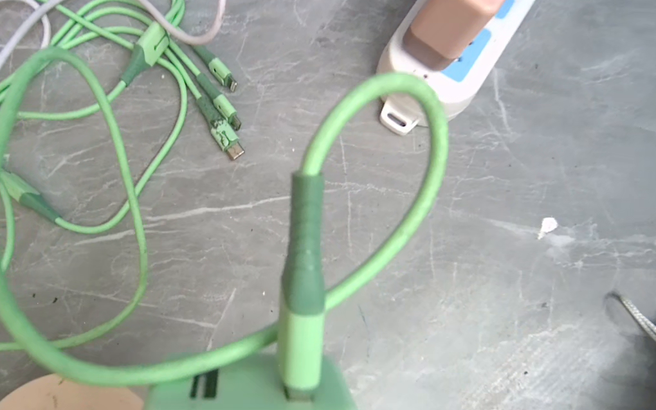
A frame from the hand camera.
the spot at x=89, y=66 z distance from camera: 24 centimetres.
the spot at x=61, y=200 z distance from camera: 22 centimetres.
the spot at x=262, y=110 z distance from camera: 25 centimetres.
